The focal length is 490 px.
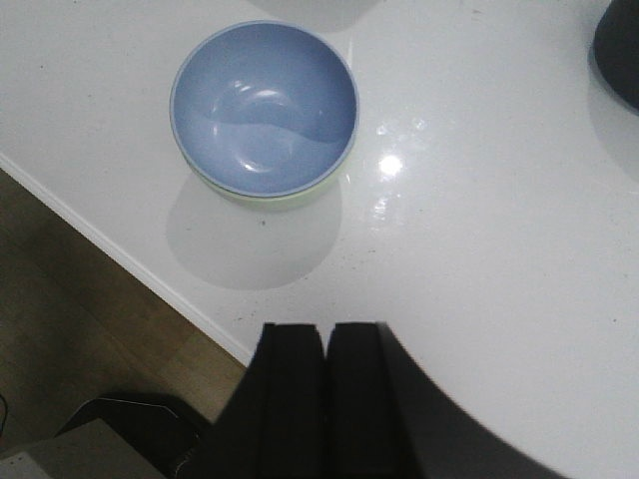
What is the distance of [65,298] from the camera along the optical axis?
1.146 meters

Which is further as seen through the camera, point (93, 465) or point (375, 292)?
point (93, 465)

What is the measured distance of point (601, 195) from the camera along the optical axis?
40.8 cm

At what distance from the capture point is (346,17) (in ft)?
1.623

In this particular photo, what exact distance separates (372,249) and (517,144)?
0.535 ft

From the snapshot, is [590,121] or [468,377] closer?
[468,377]

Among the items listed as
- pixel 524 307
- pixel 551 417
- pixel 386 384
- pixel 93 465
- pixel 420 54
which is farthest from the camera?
pixel 93 465

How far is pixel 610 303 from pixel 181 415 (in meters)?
0.872

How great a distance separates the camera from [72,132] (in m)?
0.436

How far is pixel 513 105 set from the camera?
1.465ft

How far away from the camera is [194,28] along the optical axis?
1.599ft

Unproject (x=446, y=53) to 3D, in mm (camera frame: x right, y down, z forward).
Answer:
(125, -167, 474)

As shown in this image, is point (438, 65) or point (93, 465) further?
point (93, 465)

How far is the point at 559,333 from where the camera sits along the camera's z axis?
36.0cm

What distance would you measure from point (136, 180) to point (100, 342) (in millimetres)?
817

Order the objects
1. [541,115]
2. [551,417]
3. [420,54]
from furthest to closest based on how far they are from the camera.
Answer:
[420,54] → [541,115] → [551,417]

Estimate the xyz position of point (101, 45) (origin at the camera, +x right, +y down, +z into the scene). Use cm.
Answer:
(-20.7, -17.6, 47.8)

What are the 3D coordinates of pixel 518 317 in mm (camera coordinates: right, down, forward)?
(149, 66, 365)

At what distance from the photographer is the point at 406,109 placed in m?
0.446

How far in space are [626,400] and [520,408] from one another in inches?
2.91

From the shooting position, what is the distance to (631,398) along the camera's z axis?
1.121 ft

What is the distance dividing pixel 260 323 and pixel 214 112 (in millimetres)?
171

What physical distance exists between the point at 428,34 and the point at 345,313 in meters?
0.292
